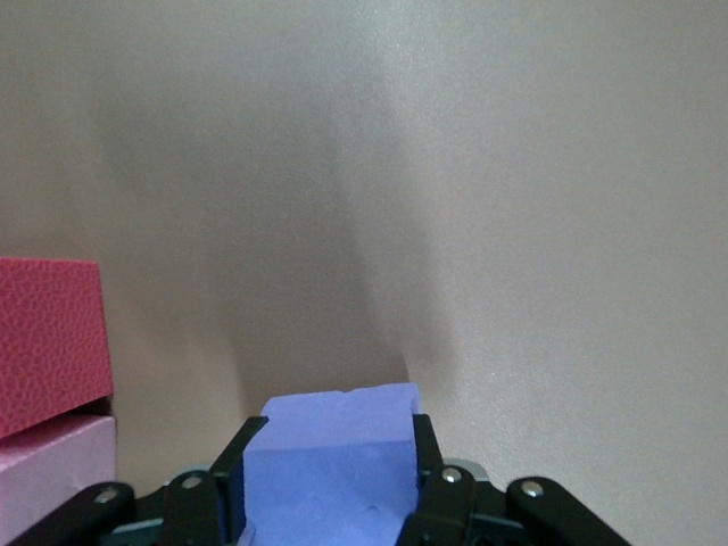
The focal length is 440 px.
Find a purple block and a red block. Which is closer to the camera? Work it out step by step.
Purple block: at (332, 463), depth: about 12.1 cm
Red block: at (54, 347), depth: about 16.5 cm
Depths: 12.1 < 16.5
Closer: purple block
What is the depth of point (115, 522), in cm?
9.9
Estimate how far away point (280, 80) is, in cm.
19.5
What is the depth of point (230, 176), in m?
0.195
